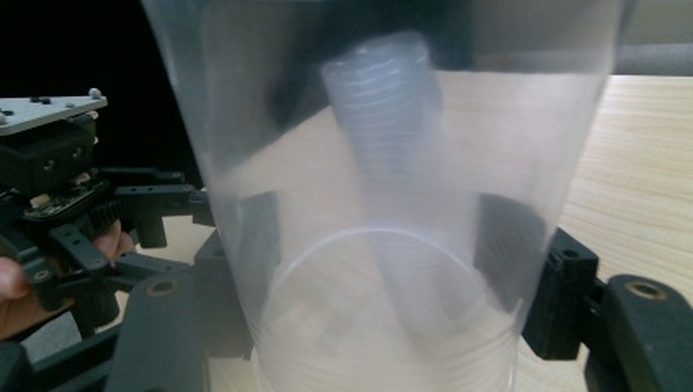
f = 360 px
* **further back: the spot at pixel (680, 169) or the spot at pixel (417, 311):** The spot at pixel (680, 169).
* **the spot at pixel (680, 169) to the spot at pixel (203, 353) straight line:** 37 cm.
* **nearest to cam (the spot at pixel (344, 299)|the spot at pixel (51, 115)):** The spot at pixel (344, 299).
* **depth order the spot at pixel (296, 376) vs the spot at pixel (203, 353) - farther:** The spot at pixel (296, 376).
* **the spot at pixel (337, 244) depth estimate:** 6 cm.
